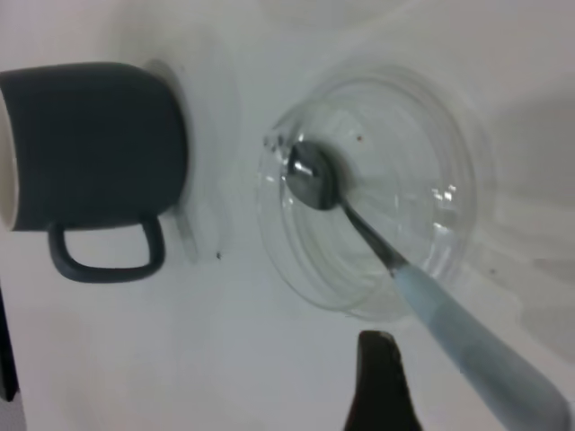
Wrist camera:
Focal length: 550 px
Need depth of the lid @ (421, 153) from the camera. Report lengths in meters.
0.177 m.

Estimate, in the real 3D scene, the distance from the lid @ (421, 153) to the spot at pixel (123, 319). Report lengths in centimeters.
31.1 cm.

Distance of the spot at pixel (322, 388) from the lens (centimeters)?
23.7 cm.

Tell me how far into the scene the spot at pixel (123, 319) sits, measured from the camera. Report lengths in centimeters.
42.0 cm.

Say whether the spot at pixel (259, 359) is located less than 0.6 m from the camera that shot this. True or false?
True.

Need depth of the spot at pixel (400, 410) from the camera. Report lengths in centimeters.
9.1 cm.

